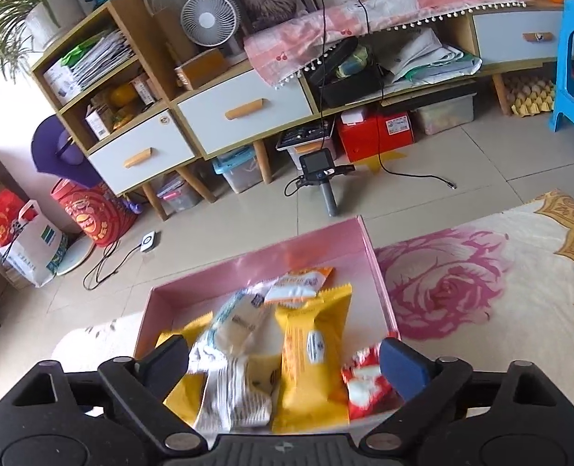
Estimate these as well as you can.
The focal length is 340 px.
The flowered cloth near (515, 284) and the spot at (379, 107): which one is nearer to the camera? flowered cloth near (515, 284)
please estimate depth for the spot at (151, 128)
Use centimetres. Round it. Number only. 98
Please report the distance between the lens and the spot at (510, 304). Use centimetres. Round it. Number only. 24
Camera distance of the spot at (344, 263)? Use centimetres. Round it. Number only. 34
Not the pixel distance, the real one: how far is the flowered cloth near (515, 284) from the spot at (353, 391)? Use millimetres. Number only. 174
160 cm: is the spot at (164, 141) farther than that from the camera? no
